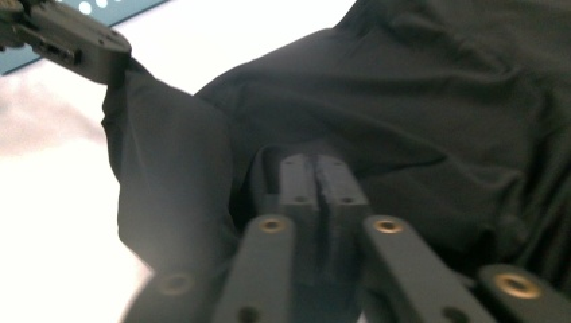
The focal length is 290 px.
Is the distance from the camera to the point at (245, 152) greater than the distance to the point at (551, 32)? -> No.
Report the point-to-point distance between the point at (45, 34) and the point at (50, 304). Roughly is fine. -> 13cm.
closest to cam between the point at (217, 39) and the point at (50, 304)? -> The point at (50, 304).
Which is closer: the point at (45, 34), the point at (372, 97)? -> The point at (45, 34).
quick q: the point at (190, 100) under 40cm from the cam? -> Yes.
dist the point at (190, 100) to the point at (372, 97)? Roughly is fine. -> 11cm.
